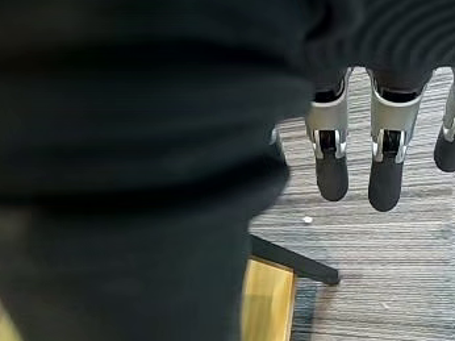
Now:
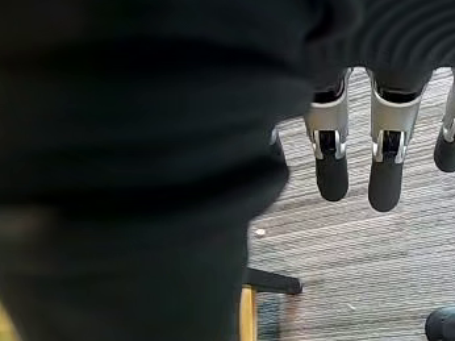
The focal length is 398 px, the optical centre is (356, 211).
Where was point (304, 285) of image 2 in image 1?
[342, 277]
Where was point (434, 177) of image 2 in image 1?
out of view
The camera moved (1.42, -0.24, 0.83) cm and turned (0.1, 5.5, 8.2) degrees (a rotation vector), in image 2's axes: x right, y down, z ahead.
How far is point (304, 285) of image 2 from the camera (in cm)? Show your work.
In image 1: (342, 277)
Lens distortion: small
With the camera's turn undone = (342, 277) rotated by (-0.1, -5.5, -8.2) degrees = (313, 282)
Shift in x = 313 - 304 = 9 px, too small to triangulate
Depth by eye ~ 64.1 cm
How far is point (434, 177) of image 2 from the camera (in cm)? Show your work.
In image 1: out of view, so can't triangulate
Depth by eye ~ 60.8 cm
